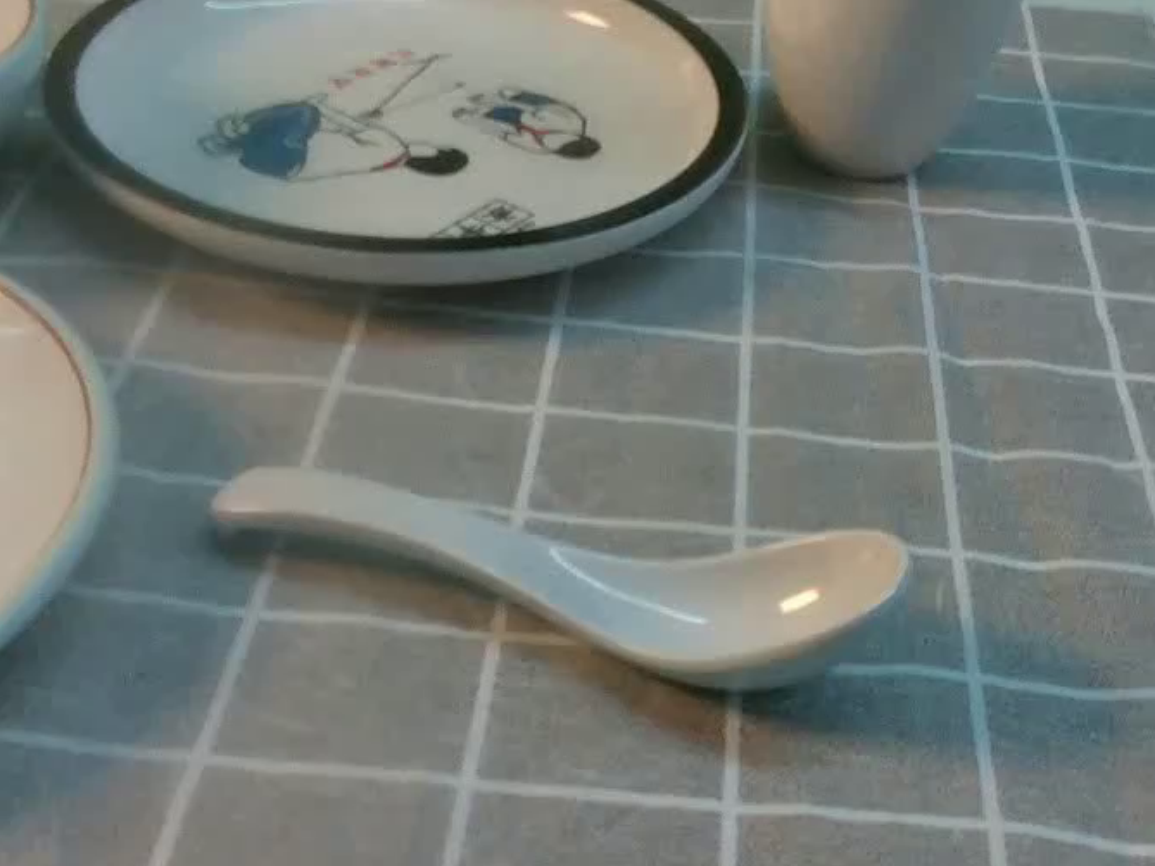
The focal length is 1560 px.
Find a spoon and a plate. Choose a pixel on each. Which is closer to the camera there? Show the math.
Spoon: pixel (736, 621), depth ≈ 30.2 cm
Plate: pixel (377, 126), depth ≈ 44.0 cm
Comparison: 30.2 < 44.0
Closer to the camera: spoon
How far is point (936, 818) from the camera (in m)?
0.285
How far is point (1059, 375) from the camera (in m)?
0.394
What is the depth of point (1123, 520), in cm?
35.4
